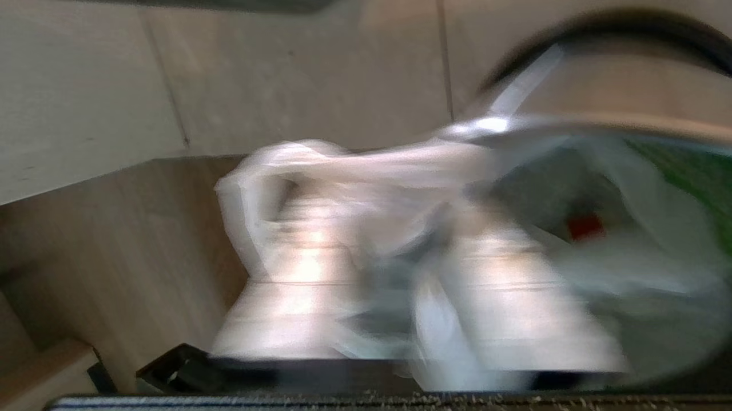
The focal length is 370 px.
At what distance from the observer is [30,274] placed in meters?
1.60

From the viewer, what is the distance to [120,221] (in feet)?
3.25

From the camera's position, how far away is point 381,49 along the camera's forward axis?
1.482ft

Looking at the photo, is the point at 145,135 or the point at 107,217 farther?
the point at 107,217

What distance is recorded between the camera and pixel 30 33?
51.8 centimetres

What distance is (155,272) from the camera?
3.295ft

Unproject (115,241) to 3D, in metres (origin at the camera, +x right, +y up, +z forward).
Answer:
(-0.718, -0.094, 1.053)

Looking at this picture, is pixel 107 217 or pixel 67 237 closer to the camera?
pixel 107 217

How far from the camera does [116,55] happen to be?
60.9 cm

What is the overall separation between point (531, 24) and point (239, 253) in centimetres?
65.8

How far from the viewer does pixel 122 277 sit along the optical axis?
3.699ft

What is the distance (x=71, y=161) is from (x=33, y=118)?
0.236 ft

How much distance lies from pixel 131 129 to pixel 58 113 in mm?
101

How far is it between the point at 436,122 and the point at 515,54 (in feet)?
0.37

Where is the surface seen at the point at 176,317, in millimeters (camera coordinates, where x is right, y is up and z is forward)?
(-549, -315, 1066)

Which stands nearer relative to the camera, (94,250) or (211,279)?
(211,279)

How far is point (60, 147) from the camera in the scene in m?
0.55

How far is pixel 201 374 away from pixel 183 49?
53.2 cm

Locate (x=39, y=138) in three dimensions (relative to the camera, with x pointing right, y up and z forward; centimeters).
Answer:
(-46.9, 10.1, 52.8)

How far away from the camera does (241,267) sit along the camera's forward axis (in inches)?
31.37

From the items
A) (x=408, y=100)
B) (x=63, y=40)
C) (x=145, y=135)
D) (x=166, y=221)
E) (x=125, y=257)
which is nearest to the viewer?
(x=408, y=100)

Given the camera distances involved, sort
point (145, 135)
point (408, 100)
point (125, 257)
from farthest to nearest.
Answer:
1. point (125, 257)
2. point (145, 135)
3. point (408, 100)

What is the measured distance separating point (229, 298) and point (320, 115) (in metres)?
0.56
